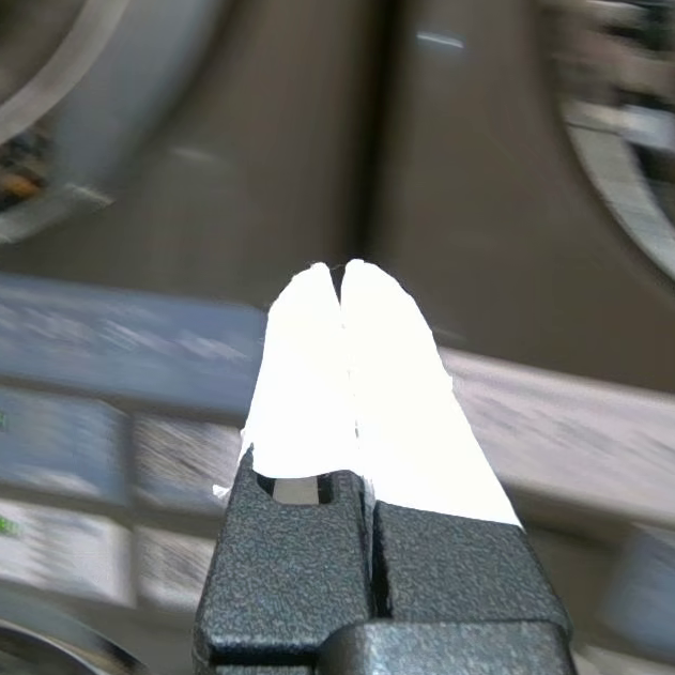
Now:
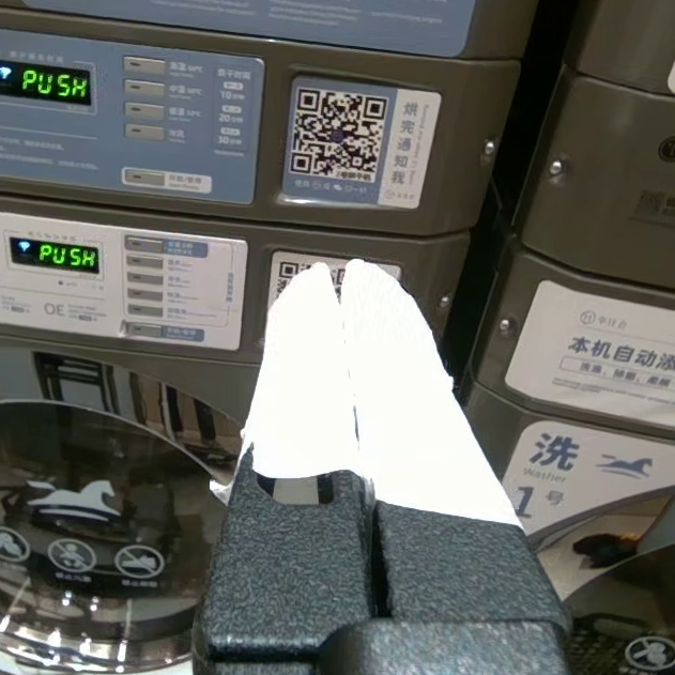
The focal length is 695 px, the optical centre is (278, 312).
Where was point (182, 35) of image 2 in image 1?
[52, 385]
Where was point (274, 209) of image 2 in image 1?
[134, 502]
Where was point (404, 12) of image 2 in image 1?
[209, 380]
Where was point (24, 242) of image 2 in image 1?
out of view
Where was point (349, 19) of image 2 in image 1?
[169, 382]
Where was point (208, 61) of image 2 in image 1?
[71, 402]
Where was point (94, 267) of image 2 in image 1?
[6, 530]
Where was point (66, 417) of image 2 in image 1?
out of view
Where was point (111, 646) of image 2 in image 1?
out of view
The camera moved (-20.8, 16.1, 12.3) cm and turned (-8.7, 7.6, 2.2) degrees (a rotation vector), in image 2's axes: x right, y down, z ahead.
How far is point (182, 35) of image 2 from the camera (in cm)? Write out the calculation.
In image 1: (52, 385)
Lens distortion: small
With the camera's turn undone = (52, 385) rotated by (8.7, -7.6, -2.2) degrees = (-53, 291)
Shift in y = 291 - 35 = 256 px
Pixels from centre = 291 - 312 = -21 px
Depth = (focal length * move down - pixels from centre * move ahead) / shift = (695 * 16.1 - (-21) * 12.3) / 256 = (11189.5 - (-258.3)) / 256 = 11447.8 / 256 = 44.7 cm
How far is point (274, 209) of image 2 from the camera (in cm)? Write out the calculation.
In image 1: (134, 502)
Lens distortion: small
With the camera's turn undone = (134, 502) rotated by (8.7, -7.6, -2.2) degrees = (46, 404)
Shift in x = 46 - 274 = -228 px
Pixels from centre = 46 - 278 = -232 px
Depth = (focal length * move right - pixels from centre * move ahead) / shift = (695 * (-20.8) - (-232) * 12.3) / (-228) = (-14456 - (-2853.6)) / (-228) = -11602.4 / (-228) = 50.9 cm
